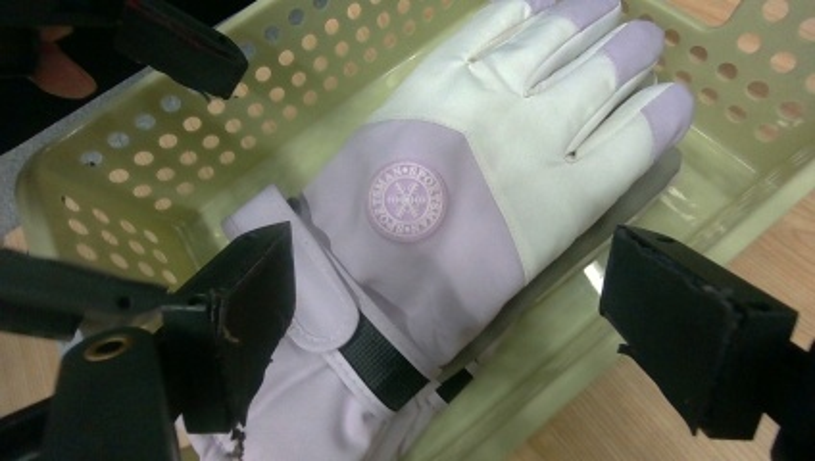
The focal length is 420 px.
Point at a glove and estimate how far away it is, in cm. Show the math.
Pixel: (514, 137)
Endpoints: (348, 140), (507, 299)
Size in the image = √((507 − 348)² + (299 − 140)²) = 225 px
Actual size ≈ 8.8 cm
Depth = focal length × actual size ÷ size in the image = 420 × 8.8 ÷ 225 = 16.4 cm
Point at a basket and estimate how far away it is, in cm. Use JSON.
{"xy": [131, 189], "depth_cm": 22.0}
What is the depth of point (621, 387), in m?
0.182
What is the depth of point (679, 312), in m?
0.073
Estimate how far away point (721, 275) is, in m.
0.071
